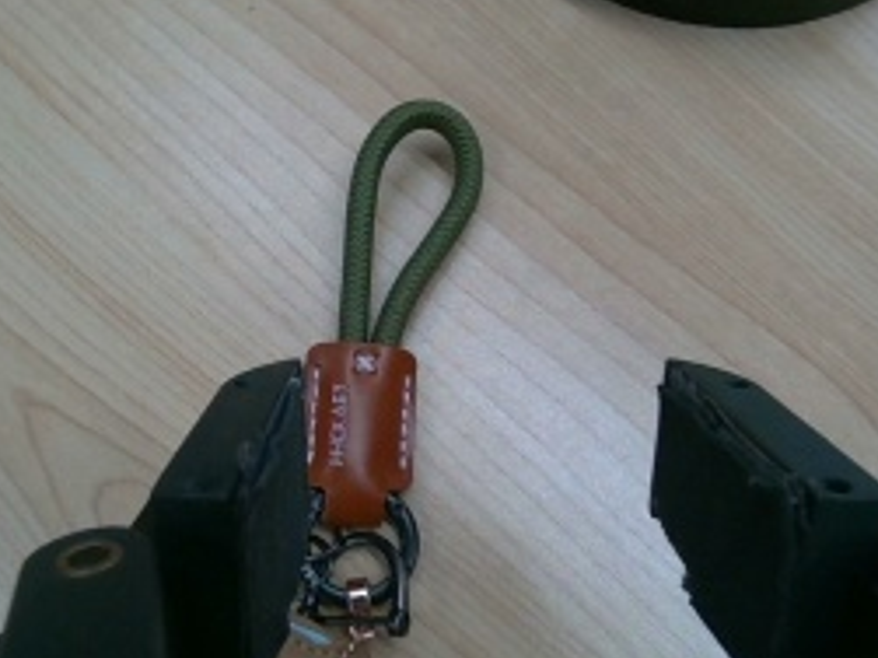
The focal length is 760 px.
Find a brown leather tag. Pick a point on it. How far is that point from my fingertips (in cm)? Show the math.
Where the fingertips would meet: pixel (478, 418), depth ≈ 11.2 cm
Brown leather tag: pixel (362, 372), depth ≈ 16.9 cm
Ahead = object depth - fingertip depth = 16.9 - 11.2 = 5.7 cm
Right of the fingertips ≈ -2.1 cm
Down from the fingertips ≈ -0.7 cm
Total distance = sqrt(ahead^2 + right^2 + down^2) = sqrt(5.7^2 + (-2.1)^2 + (-0.7)^2) = 6.1 cm
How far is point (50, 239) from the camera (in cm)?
19.3
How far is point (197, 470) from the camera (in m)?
0.07
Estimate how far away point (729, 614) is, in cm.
8.1
